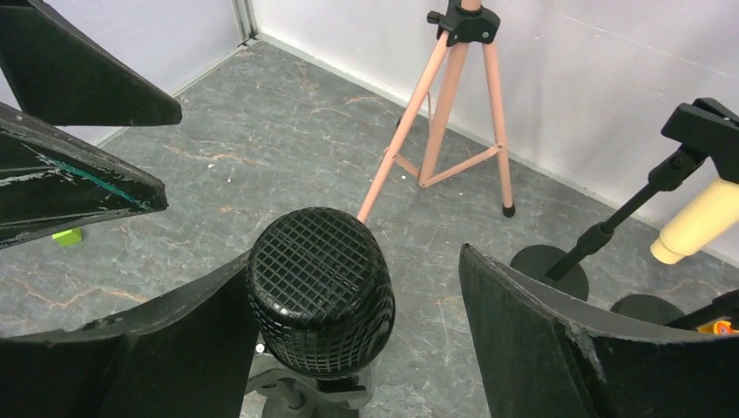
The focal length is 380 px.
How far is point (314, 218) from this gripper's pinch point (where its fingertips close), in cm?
4.9

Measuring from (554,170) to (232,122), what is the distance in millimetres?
582

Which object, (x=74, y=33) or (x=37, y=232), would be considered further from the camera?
(x=74, y=33)

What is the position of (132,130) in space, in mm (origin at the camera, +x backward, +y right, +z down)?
(-667, -419, -143)

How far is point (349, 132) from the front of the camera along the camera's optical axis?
0.685 metres

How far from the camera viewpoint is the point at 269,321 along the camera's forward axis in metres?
0.094

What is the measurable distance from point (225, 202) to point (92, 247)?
0.192m

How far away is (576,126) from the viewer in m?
0.591

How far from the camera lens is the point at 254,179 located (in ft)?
2.024

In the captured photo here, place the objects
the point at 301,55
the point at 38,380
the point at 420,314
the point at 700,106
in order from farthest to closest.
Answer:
the point at 301,55, the point at 420,314, the point at 700,106, the point at 38,380

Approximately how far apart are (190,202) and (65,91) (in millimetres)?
411

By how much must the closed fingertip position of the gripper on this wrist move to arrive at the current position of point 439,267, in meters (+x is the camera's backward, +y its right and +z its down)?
(-0.394, 0.105, 0.066)

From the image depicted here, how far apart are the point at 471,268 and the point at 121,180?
0.132 m

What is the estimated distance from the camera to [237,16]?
0.835 m

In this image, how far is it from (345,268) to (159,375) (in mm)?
45

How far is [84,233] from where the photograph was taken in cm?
55.1

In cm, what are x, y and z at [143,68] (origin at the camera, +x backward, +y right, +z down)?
(-71.5, -42.9, -27.2)

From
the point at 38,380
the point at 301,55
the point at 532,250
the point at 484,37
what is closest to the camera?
the point at 38,380

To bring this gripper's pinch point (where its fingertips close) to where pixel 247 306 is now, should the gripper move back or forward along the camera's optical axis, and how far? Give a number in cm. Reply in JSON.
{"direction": "back", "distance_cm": 2.9}

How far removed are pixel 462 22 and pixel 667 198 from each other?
471 millimetres

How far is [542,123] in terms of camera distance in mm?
621

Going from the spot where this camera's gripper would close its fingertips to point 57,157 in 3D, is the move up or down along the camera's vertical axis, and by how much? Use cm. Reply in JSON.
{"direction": "up", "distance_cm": 3.5}

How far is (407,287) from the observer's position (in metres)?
0.525

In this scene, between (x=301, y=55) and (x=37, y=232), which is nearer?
(x=37, y=232)

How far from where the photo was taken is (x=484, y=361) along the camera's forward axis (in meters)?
0.119

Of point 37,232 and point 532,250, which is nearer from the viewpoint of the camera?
point 37,232

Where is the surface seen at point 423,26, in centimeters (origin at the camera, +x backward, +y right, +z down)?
(-62.7, 9.3, -30.7)
